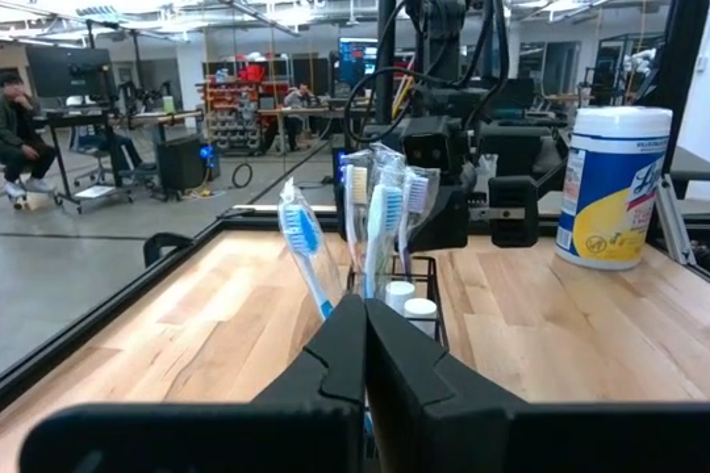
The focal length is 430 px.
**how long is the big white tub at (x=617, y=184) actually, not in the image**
0.244 m.

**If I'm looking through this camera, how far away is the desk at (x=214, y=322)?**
0.554 m.

